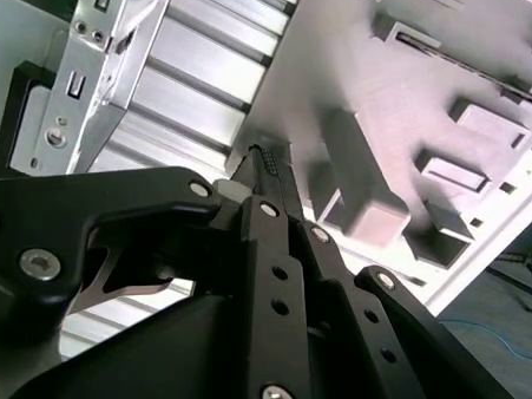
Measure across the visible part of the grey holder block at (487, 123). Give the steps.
Actual span ≈ 6.3 cm
Endpoints: (452, 107), (526, 141)
Span in the image = √((526 − 452)² + (141 − 107)²) = 81 px
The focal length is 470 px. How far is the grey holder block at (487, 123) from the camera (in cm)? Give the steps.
Depth = focal length × actual span ÷ span in the image = 470 × 6.3 ÷ 81 = 36.6 cm
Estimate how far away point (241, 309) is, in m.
0.08
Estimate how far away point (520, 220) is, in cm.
41.5
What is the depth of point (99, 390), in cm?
6.3
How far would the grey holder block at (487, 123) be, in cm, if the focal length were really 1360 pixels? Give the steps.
Depth = focal length × actual span ÷ span in the image = 1360 × 6.3 ÷ 81 = 105.8 cm
